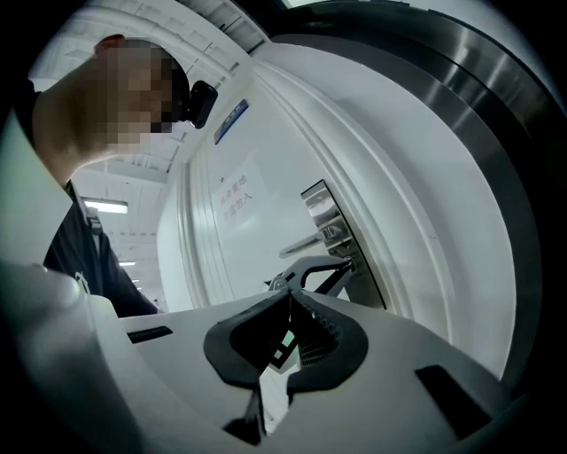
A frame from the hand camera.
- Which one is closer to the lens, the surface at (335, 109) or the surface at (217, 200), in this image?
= surface at (335, 109)
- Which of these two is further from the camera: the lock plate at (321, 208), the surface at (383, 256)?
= lock plate at (321, 208)
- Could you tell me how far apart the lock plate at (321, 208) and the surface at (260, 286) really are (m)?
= 0.307
